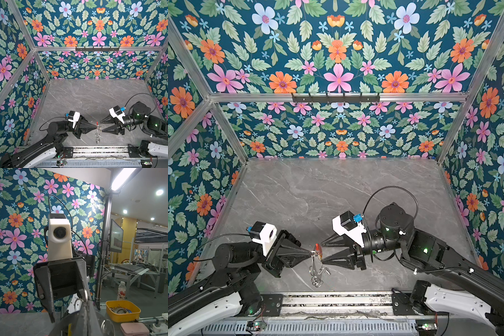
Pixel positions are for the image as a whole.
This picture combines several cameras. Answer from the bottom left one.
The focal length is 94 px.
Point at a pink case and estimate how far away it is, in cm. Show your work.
Pixel: (135, 328)
Endpoints: (120, 328), (148, 328)
Apparent span = 148 - 120 = 28 px
Actual span ≈ 17.0 cm
Depth = focal length × actual span / apparent span = 94 × 17.0 / 28 = 57.1 cm
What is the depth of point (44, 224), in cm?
68.1
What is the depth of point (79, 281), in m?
0.176
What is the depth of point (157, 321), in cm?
68.0
